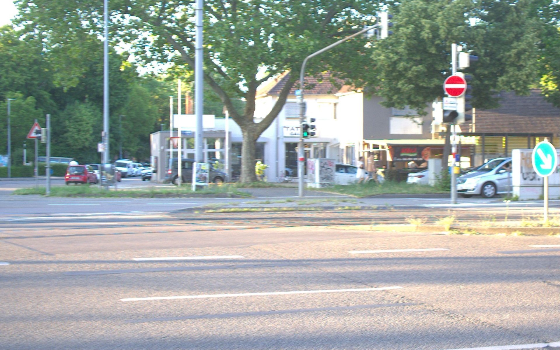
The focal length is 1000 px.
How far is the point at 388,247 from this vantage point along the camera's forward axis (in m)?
13.1

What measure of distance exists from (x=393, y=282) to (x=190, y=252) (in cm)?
311

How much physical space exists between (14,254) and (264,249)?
309 cm

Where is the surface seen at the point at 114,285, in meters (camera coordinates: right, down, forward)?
(-1.54, 1.07, 9.45)

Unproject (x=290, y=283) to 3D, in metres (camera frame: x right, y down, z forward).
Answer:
(0.12, 1.09, 9.82)

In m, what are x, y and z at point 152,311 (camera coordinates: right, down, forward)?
(-1.02, 1.12, 8.06)

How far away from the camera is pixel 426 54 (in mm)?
43021

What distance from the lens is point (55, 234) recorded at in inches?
551

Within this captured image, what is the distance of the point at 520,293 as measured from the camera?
30.8 ft

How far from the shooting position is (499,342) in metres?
7.25

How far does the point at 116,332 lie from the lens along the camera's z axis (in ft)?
23.6

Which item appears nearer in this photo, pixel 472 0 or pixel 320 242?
pixel 320 242

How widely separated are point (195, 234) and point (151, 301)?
5.62 m

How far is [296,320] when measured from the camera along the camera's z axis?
309 inches

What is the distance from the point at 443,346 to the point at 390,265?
4228 millimetres

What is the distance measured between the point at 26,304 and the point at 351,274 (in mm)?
3668

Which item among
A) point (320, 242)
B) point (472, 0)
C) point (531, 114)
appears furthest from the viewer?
point (531, 114)

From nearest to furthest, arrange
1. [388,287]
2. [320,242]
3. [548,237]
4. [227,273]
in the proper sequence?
[388,287], [227,273], [320,242], [548,237]

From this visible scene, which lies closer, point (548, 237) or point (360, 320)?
point (360, 320)

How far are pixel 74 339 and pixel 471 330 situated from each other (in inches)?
117

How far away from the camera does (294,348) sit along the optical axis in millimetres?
6837

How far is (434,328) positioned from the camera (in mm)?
7695

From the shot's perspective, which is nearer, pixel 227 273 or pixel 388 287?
pixel 388 287
